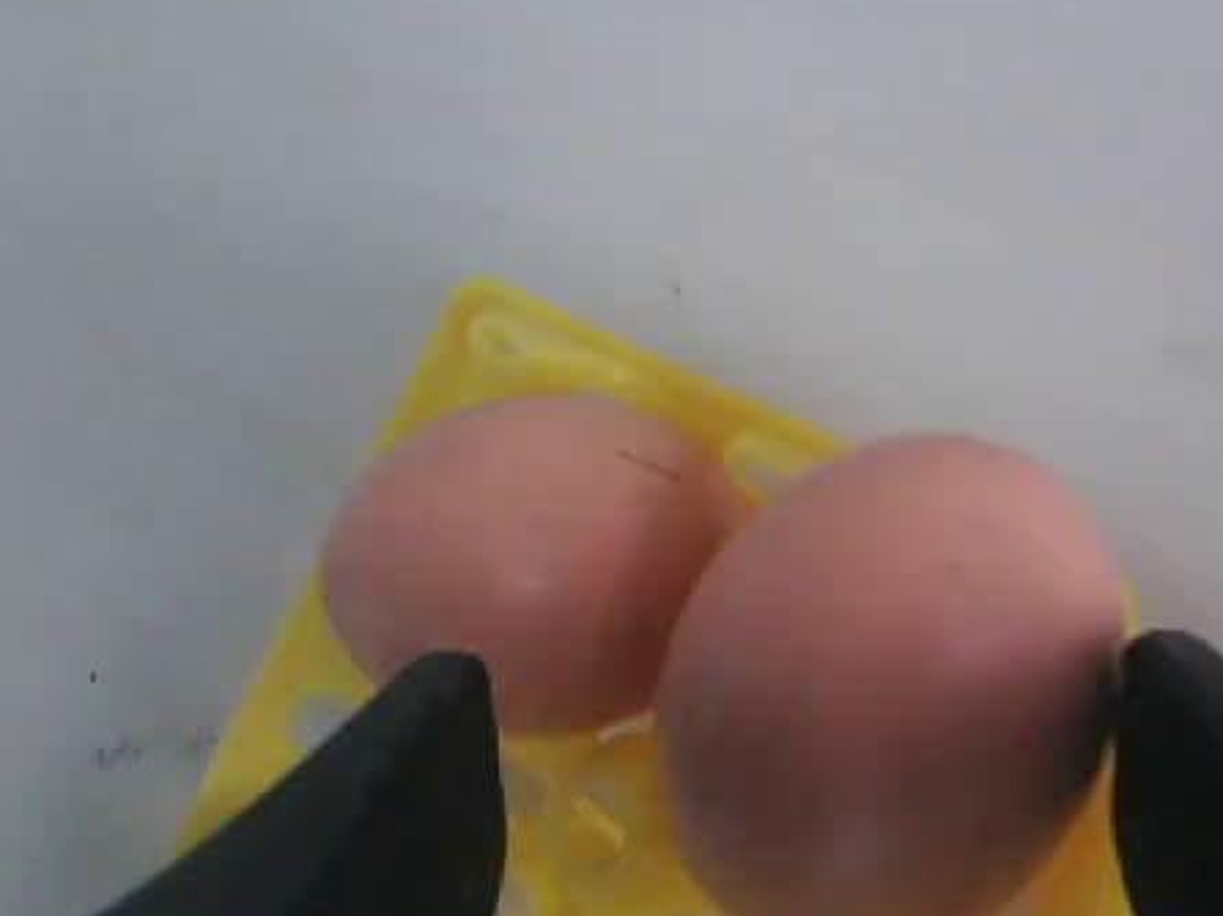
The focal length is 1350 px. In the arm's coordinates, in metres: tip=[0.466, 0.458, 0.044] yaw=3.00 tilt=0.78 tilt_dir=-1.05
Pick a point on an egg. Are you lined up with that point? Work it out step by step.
Egg: pixel (887, 697)
Spot straight below the gripper: (802, 744)
Offset right in the image ≈ 0.010 m
Offset up in the image ≈ 0.003 m
Image right, in the arm's axes = (cos(yaw), sin(yaw)) = (cos(3.00), sin(3.00)) = (-0.990, 0.141)
Image up, in the arm's axes = (-sin(yaw), cos(yaw)) = (-0.141, -0.990)
Move = offset right × image right + offset up × image up = 0.010 × (-0.990, 0.141) + 0.003 × (-0.141, -0.990) = (-0.010, -0.002) m
New position = tip + move = (0.466, 0.458) + (-0.010, -0.002) = (0.456, 0.456) m
Distance to move = √((-0.010)² + (-0.002)²) = 0.010 m
Lined up (within 0.02 m)? 0.010 < 0.02, so yes
